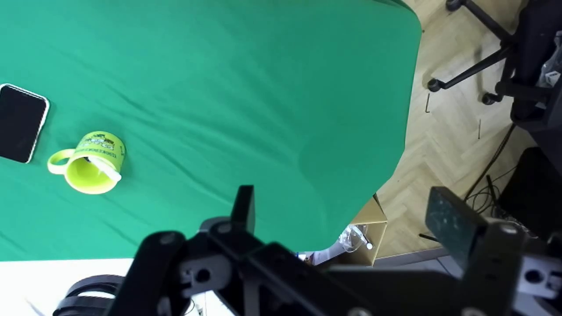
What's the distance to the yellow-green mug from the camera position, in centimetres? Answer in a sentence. Its depth is about 59.4 cm.
